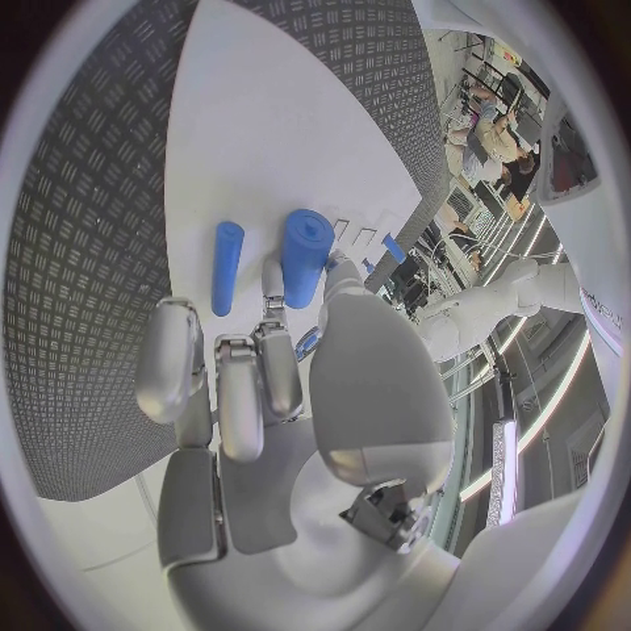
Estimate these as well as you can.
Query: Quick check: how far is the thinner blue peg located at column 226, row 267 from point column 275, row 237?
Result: That's roughly 4.4cm.
